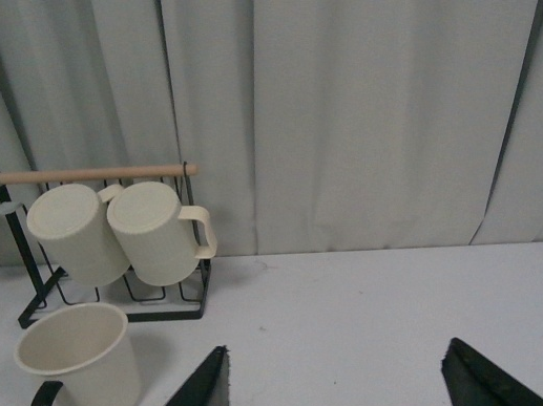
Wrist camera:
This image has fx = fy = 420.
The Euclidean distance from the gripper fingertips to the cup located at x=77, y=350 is 39cm.
